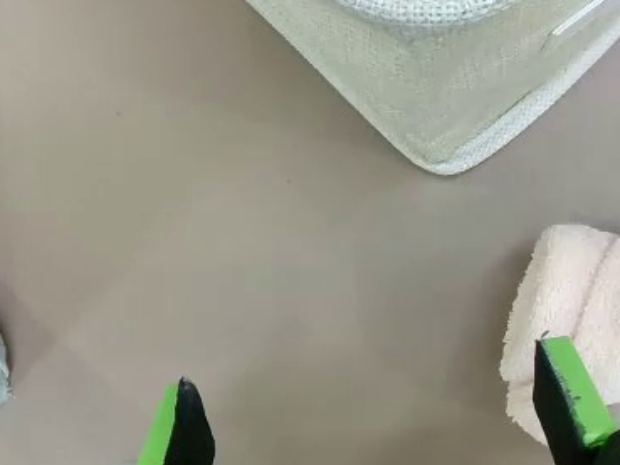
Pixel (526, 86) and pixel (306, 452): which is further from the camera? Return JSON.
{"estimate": "pixel (306, 452)"}
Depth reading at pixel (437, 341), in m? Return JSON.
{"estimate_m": 0.241}
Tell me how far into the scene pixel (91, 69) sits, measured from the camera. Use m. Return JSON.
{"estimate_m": 0.282}
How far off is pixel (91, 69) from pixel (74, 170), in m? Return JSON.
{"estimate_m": 0.051}
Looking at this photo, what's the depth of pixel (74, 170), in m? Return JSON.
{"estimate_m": 0.281}
